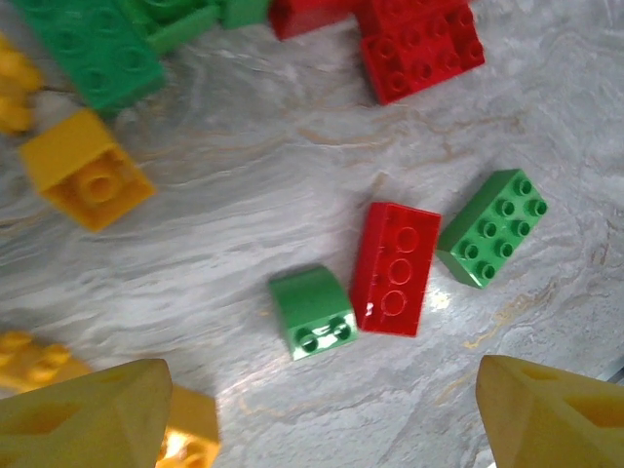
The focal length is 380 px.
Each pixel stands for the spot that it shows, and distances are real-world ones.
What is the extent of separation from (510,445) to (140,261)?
15.7 cm

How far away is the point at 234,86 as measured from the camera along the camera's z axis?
0.180m

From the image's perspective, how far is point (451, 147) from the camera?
218mm

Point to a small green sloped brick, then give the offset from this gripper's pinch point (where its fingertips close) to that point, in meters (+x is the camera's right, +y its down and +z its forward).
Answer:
(312, 312), offset (-0.003, 0.000, 0.079)

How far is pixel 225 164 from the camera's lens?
182mm

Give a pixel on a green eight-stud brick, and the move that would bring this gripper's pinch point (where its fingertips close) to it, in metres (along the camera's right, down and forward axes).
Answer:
(493, 227), offset (0.094, -0.039, 0.112)

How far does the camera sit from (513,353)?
0.801 ft

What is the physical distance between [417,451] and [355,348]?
8.1cm

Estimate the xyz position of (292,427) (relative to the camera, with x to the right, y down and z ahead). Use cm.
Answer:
(-1.3, 10.3, 20.3)

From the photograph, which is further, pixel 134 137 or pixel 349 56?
pixel 349 56

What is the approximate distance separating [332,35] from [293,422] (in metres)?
0.202

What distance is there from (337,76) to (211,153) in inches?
2.97

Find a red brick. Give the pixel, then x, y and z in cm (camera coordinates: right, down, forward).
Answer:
(395, 268), at (4.0, 1.7, 19.3)

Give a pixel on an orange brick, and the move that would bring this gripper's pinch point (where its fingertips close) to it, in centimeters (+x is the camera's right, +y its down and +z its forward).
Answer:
(87, 168), offset (-8.8, -6.0, 5.1)

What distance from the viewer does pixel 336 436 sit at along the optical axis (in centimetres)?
21.1

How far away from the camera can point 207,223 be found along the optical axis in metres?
0.182

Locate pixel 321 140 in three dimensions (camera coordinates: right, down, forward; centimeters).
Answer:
(0.2, -4.8, 19.5)

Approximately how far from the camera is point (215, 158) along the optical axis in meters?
0.180

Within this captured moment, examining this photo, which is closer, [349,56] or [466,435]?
[349,56]

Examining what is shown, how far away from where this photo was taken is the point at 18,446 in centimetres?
5.7

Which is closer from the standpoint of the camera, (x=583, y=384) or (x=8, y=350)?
(x=583, y=384)
